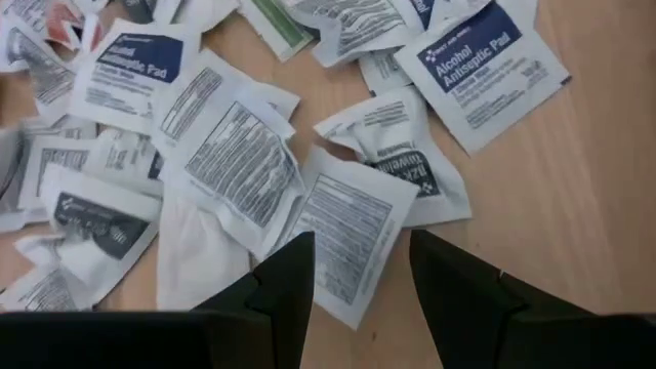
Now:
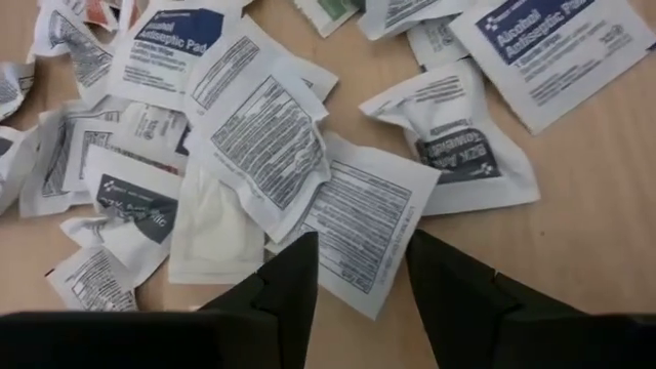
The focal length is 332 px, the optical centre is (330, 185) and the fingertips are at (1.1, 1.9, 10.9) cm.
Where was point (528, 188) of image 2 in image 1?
[462, 205]
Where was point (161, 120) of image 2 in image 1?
[130, 149]
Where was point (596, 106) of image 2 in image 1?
[521, 130]
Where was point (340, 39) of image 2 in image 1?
[298, 64]
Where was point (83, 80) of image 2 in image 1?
[43, 97]
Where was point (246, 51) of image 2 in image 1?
[209, 81]
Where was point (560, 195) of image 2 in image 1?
[490, 212]
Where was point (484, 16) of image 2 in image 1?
[424, 49]
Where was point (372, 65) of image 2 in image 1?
[328, 88]
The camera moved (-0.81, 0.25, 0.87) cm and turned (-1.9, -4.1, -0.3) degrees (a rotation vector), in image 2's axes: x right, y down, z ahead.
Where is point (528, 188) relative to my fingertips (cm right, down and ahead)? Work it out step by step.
Match in image 1: (462, 205)
Lens distortion: small
Corrected for the turn = (462, 205) rotated by (1.9, 4.1, 0.3) degrees = (490, 195)
Disparity in x = 490 - 528 = -38 px
Pixels from centre = 490 - 330 = 160 px
Depth = (focal length * move right - pixels from centre * move ahead) / disparity = (332 * (-0.81) - 160 * 0.87) / (-38) = (-268.92 - 139.2) / (-38) = -408.12 / (-38) = 10.7 cm
Right of the camera = (x - centre x) * depth / focal length = (528 - 330) * 10.7 / 332 = 6.4 cm
Down from the camera = (y - centre y) * depth / focal length = (188 - 185) * 10.7 / 332 = 0.1 cm
From the fingertips = (right, down, depth) - fingertips = (6.4, 0.1, 10.7) - (1.1, 1.9, 10.9) = (5.3, -1.8, -0.2) cm
Is that point where the fingertips would close? no
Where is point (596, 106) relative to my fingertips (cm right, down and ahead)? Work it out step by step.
Match in image 1: (521, 130)
Lens distortion: small
Corrected for the turn = (521, 130) rotated by (1.9, 4.1, 0.3) degrees = (556, 117)
Disparity in x = 556 - 596 = -40 px
Pixels from centre = 556 - 330 = 226 px
Depth = (focal length * move right - pixels from centre * move ahead) / disparity = (332 * (-0.81) - 226 * 0.87) / (-40) = (-268.92 - 196.62) / (-40) = -465.54 / (-40) = 11.6 cm
Right of the camera = (x - centre x) * depth / focal length = (596 - 330) * 11.6 / 332 = 9.3 cm
Down from the camera = (y - centre y) * depth / focal length = (106 - 185) * 11.6 / 332 = -2.8 cm
From the fingertips = (right, down, depth) - fingertips = (9.3, -2.8, 11.6) - (1.1, 1.9, 10.9) = (8.2, -4.7, 0.7) cm
Is that point where the fingertips would close? no
